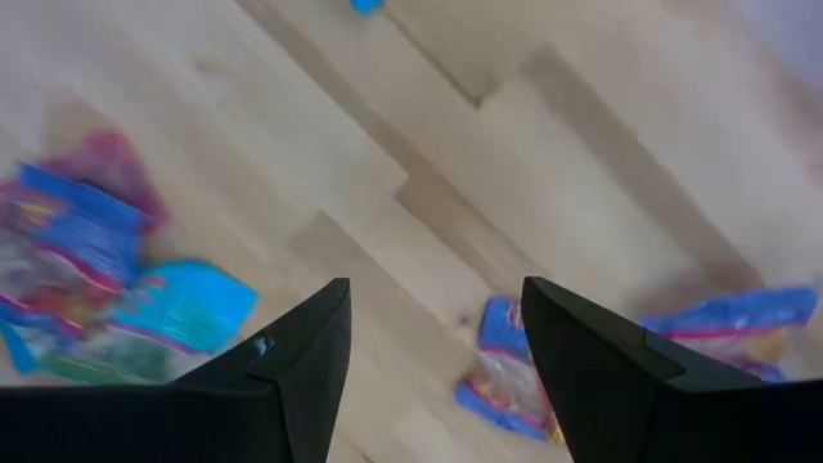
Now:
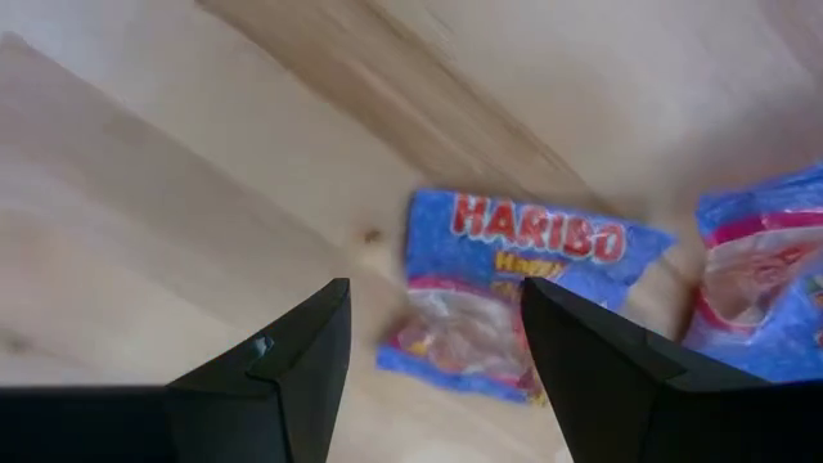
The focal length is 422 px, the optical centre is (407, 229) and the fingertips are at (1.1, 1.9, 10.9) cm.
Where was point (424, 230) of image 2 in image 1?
[493, 320]
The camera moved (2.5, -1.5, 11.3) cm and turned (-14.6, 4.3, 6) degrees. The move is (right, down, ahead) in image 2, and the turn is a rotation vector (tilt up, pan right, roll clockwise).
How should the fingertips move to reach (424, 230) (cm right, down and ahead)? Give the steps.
Match in image 1: (493, 320)
Lens distortion: small
Corrected for the turn = (493, 320) rotated by (14.6, -4.3, -6) degrees = (462, 203)
Parallax in x = 462 - 424 = 38 px
Pixels from centre = 462 - 407 = 55 px
Depth = (focal length · move right - pixels from centre · move ahead) / parallax = (422 · 2.5 - 55 · 11.3) / 38 = (1055 - 621.5) / 38 = 433.5 / 38 = 11.4 cm
Right of the camera = (x - centre x) · depth / focal length = (424 - 407) · 11.4 / 422 = 0.5 cm
Down from the camera = (y - centre y) · depth / focal length = (230 - 229) · 11.4 / 422 = 0.0 cm
From the fingertips = (right, down, depth) - fingertips = (0.5, 0.0, 11.4) - (1.1, 1.9, 10.9) = (-0.6, -1.9, 0.5) cm
Between the fingers? maybe
